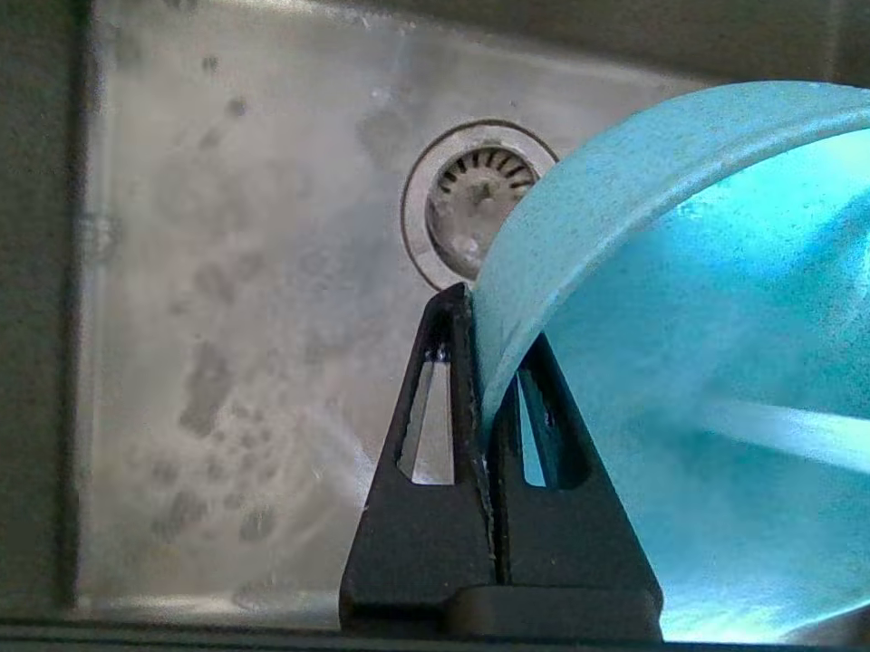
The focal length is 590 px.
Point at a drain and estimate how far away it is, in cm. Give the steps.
Position in the image: (478, 168)
Endpoints: (415, 265), (511, 125)
Size in the image = √((511 − 415)² + (265 − 125)²) = 170 px
Actual size ≈ 10.8 cm
Depth = focal length × actual size ÷ size in the image = 590 × 10.8 ÷ 170 = 37.5 cm
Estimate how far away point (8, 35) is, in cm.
23.6
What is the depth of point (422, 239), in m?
0.373
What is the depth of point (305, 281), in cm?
36.1
